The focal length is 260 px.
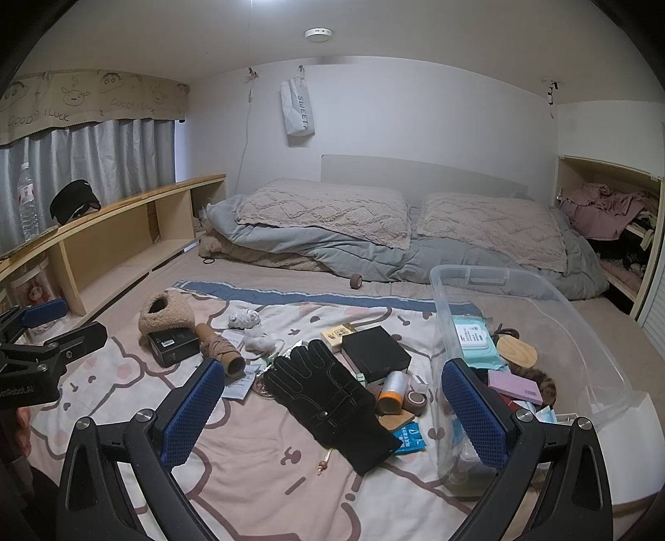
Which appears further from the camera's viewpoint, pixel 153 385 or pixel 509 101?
pixel 509 101

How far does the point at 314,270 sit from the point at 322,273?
0.117 feet

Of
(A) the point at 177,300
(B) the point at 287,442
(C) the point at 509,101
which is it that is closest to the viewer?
(B) the point at 287,442

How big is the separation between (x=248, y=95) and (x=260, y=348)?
1321mm

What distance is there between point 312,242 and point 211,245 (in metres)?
0.42

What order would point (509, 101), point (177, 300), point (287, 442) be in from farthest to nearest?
point (509, 101) > point (177, 300) > point (287, 442)

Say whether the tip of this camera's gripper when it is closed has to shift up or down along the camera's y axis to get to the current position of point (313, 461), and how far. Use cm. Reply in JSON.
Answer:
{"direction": "down", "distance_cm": 21.8}

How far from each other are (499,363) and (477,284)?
7.38 inches

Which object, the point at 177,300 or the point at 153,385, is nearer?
the point at 153,385

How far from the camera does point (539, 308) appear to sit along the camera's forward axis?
404 mm

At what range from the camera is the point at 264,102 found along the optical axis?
1.07 m

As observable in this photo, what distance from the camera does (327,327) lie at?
0.59 meters

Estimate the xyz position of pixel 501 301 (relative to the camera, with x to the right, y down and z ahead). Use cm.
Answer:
(36.0, 3.3, 47.3)

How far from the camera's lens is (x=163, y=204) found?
102.9cm

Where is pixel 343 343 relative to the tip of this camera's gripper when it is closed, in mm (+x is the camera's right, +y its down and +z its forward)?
(16, 80, 385)

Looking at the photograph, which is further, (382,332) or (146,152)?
(146,152)

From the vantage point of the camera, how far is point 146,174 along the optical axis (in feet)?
3.18

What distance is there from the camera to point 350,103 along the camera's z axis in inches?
41.21

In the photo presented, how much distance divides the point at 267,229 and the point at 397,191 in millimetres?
588

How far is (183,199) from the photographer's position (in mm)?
1010

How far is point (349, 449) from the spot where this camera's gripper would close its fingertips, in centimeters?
27.9

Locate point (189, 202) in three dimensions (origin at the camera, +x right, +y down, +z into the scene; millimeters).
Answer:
(-681, -396, 1019)

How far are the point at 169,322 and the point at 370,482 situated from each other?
1.614ft

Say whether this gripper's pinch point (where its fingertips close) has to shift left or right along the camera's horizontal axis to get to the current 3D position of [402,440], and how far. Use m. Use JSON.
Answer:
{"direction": "right", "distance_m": 0.102}

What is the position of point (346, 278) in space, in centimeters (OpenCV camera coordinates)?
(4.1, -2.7, 88.9)

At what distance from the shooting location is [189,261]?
0.94m

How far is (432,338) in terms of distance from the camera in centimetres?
55.3
